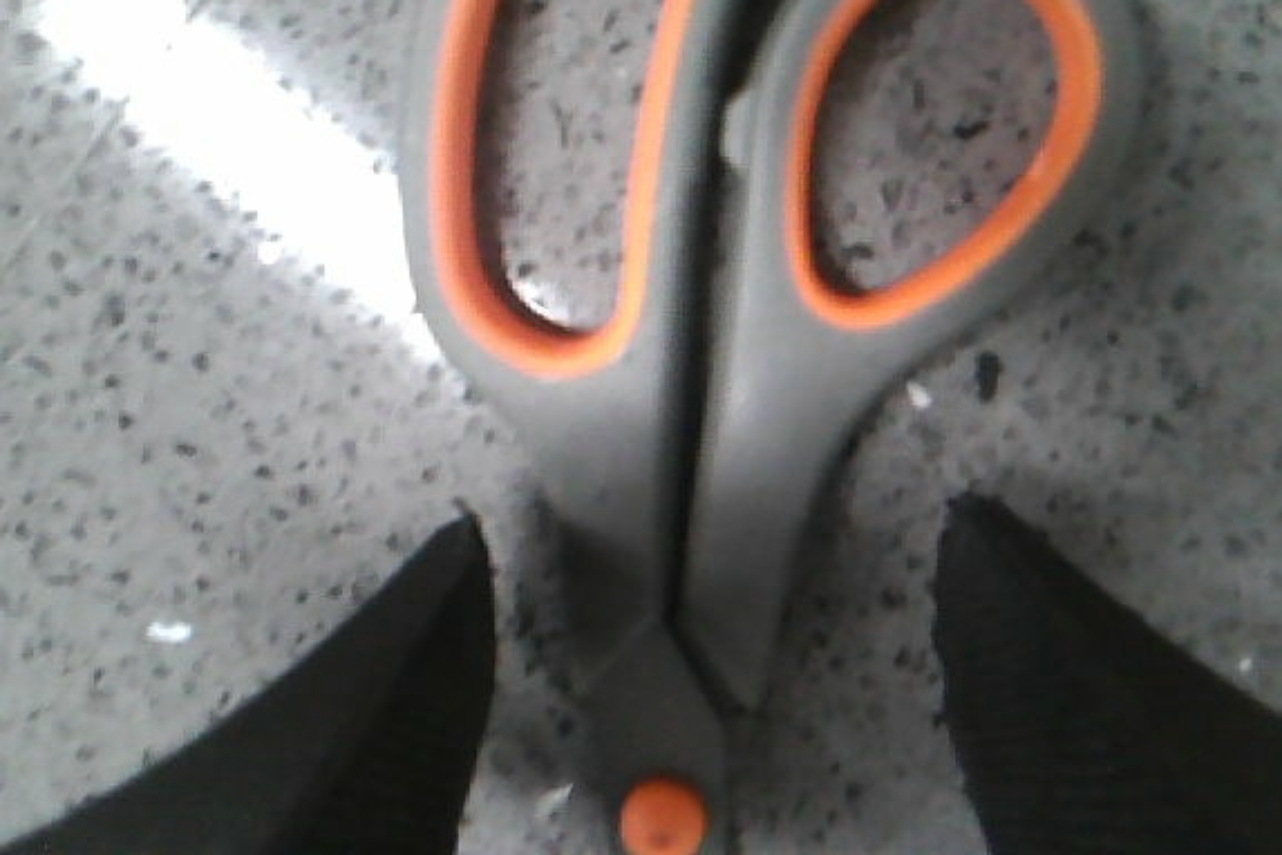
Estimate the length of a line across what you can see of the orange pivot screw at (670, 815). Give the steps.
Real span: about 1.0 cm
Opposite edges: (620, 815), (708, 815)
Span in pixels = 708 - 620 = 88 px
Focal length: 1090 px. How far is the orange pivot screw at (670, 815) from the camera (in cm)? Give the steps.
Distance from the camera = focal length * real span / span in pixels = 1090 * 1.0 / 88 = 12.4 cm
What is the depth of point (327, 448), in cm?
13.2
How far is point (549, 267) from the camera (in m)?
0.13
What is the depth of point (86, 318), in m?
0.13
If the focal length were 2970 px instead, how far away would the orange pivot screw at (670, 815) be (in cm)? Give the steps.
Distance from the camera = focal length * real span / span in pixels = 2970 * 1.0 / 88 = 33.8 cm
